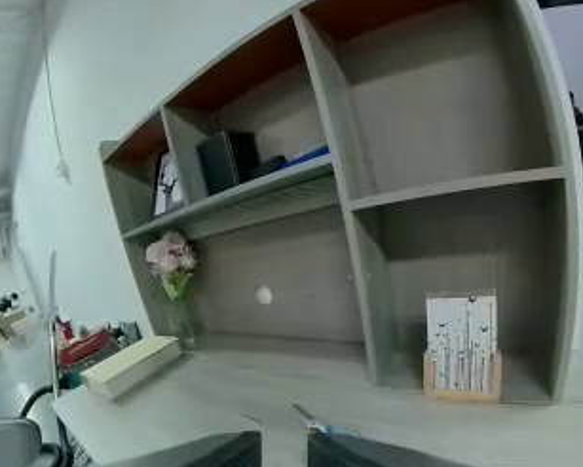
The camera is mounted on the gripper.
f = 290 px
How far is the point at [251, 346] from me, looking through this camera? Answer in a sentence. In this image, the depth of the point at [251, 346] is roughly 63 cm.
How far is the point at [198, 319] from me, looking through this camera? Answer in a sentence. In this image, the depth of the point at [198, 319] is roughly 80 cm.
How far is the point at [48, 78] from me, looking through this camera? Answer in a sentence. In this image, the depth of the point at [48, 78] is roughly 139 cm.
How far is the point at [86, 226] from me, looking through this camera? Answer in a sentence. In this image, the depth of the point at [86, 226] is roughly 136 cm.
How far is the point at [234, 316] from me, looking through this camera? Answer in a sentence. In this image, the depth of the point at [234, 316] is roughly 73 cm.
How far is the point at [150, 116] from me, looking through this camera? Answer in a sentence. In this image, the depth of the point at [150, 116] is roughly 55 cm.
